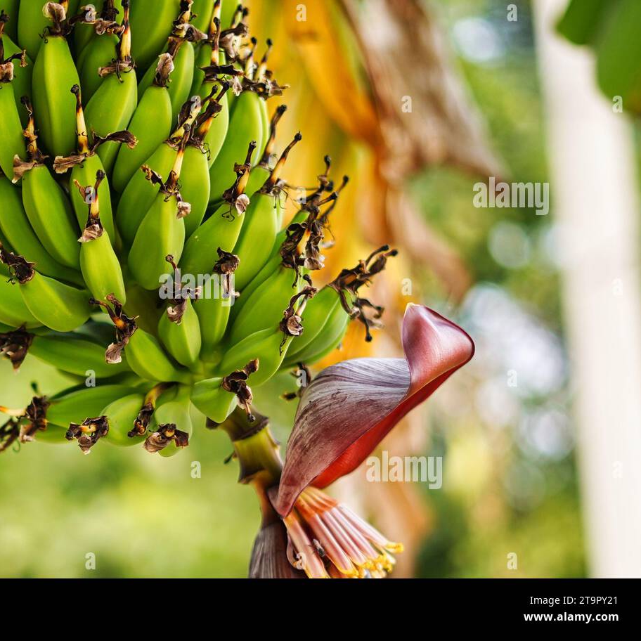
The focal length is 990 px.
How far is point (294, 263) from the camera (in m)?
0.714
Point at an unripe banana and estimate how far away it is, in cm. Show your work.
Pixel: (50, 206)
Endpoints: (29, 115), (68, 267)
Size in pixels = sqrt((68 - 29)^2 + (267 - 115)^2) = 157 px
Real size: about 11.0 cm
Depth = focal length * real size / size in pixels = 990 * 11.0 / 157 = 69.4 cm
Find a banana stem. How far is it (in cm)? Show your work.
Pixel: (254, 451)
Endpoints: (239, 408), (268, 503)
Size in pixels = sqrt((268 - 239)^2 + (503 - 408)^2) = 99 px
Real size: about 7.7 cm
Depth = focal length * real size / size in pixels = 990 * 7.7 / 99 = 77.0 cm
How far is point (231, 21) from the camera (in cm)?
77.5
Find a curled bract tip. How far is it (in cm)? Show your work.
Pixel: (367, 402)
Endpoints: (273, 502), (452, 323)
Size in pixels = sqrt((452 - 273)^2 + (502 - 323)^2) = 253 px
Real size: about 16.9 cm
Depth = focal length * real size / size in pixels = 990 * 16.9 / 253 = 66.1 cm
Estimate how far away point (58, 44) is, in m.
0.693
